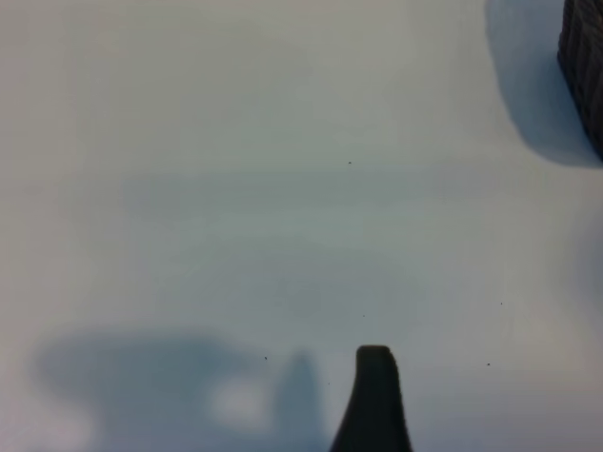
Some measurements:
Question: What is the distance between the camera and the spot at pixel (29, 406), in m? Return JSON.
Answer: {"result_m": 0.251}

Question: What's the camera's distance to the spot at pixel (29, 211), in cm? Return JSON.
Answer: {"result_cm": 29.8}

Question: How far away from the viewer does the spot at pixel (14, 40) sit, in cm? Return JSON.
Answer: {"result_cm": 35.8}

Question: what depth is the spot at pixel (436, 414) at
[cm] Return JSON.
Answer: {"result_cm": 25.2}

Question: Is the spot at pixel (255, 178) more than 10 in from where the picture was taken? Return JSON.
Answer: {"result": true}

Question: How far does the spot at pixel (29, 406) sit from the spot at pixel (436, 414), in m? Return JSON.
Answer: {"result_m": 0.204}

